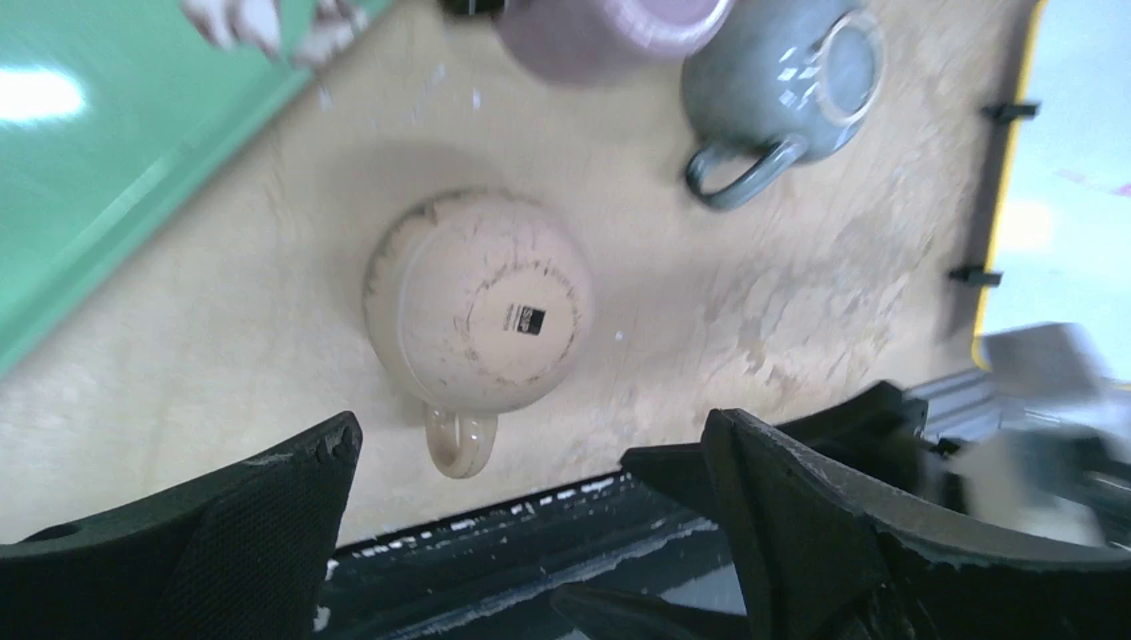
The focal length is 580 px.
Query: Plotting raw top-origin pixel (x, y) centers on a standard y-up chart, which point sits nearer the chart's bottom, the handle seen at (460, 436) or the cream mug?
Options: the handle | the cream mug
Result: the cream mug
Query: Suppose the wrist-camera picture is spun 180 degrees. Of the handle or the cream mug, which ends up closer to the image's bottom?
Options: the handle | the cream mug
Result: the cream mug
